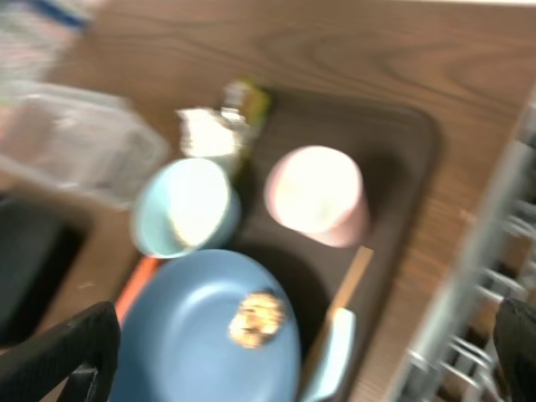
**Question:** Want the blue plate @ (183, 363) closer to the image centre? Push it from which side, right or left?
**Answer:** Left

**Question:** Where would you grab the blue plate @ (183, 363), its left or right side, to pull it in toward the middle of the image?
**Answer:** Right

